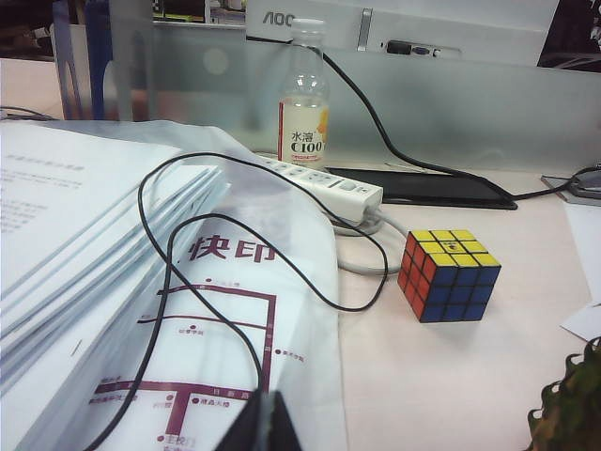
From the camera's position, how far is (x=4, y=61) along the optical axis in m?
1.048

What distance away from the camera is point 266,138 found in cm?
65.4

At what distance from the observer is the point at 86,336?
22.7 cm

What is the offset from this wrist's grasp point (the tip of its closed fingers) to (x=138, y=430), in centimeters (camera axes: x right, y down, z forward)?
(-7.8, 6.7, 12.5)

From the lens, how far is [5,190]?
0.322 metres

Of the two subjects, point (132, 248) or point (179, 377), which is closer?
point (179, 377)

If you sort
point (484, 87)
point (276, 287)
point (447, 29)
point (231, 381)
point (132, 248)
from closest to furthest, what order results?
point (231, 381), point (132, 248), point (276, 287), point (484, 87), point (447, 29)

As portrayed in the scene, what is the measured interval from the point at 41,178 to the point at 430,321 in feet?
1.108

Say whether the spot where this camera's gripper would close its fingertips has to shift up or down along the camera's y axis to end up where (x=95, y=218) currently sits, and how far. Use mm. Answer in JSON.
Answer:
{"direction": "up", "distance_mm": 44}

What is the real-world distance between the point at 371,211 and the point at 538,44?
0.520m

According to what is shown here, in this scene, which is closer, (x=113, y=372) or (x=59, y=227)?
(x=113, y=372)

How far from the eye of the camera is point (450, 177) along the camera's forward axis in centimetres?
65.2

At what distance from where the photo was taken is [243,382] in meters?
0.256

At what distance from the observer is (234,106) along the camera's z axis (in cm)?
62.6

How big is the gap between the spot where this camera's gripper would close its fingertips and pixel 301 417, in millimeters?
181

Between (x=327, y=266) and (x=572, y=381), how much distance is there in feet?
0.693

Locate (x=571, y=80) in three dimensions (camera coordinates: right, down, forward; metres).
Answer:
(0.397, -0.221, 0.647)

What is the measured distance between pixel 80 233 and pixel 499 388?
308mm

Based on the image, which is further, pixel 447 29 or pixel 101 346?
pixel 447 29

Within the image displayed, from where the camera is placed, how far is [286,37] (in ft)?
2.595

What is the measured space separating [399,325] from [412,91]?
1.361 feet

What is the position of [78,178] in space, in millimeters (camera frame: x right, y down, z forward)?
(-186, -39, 347)

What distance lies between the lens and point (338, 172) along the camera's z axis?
634mm

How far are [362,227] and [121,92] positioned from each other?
0.302m

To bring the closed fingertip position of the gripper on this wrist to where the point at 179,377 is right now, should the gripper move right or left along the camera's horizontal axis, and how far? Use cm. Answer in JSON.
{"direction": "left", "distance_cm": 6.6}

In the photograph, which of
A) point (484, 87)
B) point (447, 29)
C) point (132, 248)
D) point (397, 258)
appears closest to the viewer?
point (132, 248)

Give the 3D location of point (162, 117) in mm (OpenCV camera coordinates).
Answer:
(-213, -159, 626)
